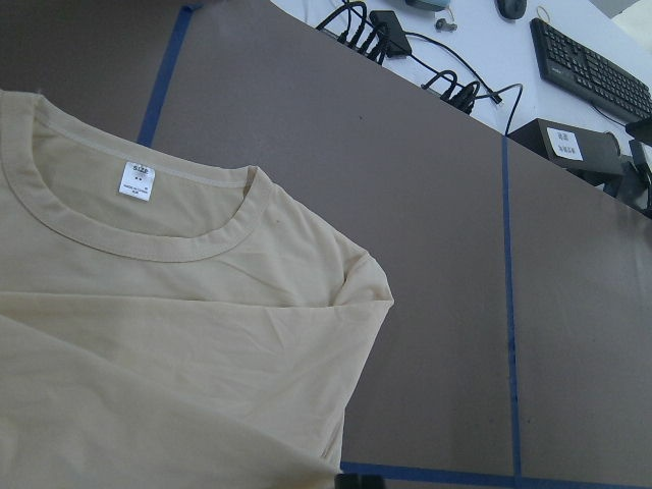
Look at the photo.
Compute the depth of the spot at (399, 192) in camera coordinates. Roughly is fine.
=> Somewhere near 0.48 m.
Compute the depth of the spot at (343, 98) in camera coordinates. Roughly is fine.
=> Somewhere near 0.47 m.
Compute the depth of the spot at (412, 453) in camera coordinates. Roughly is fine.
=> Somewhere near 0.40 m.
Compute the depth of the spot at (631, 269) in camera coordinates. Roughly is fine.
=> Somewhere near 0.69 m.
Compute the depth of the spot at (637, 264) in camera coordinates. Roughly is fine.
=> Somewhere near 0.70 m.
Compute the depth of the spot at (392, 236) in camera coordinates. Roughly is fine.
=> Somewhere near 0.46 m.
